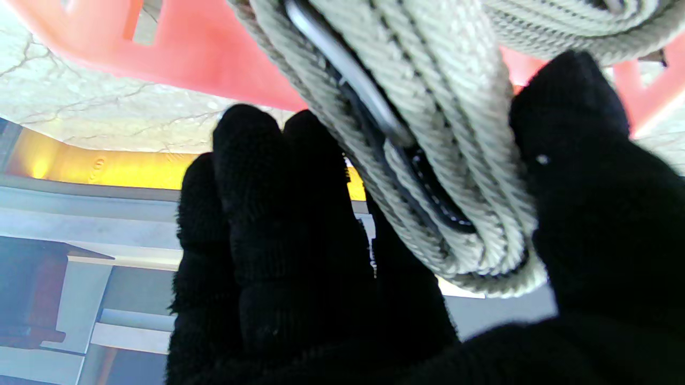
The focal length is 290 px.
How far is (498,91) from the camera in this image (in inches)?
2.57

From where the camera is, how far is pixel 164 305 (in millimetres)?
379

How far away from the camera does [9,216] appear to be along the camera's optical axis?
42.8cm

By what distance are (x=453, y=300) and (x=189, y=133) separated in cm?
39.3

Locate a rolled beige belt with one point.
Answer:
(428, 160)

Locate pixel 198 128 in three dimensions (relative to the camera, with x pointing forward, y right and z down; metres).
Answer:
(0.360, -0.178, -0.079)

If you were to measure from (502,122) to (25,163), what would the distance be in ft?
2.174

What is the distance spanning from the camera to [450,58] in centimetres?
6.2

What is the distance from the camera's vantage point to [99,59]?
120 mm

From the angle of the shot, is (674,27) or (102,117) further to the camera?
(102,117)

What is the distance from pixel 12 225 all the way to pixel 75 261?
0.124 metres

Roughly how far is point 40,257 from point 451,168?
577 millimetres

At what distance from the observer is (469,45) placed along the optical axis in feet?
0.202

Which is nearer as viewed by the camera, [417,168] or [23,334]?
[417,168]

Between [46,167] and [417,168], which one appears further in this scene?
[46,167]

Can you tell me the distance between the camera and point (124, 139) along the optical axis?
41.0cm

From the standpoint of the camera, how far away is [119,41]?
0.123 metres

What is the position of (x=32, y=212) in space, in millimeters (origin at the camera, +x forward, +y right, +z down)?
(431, -465, 30)
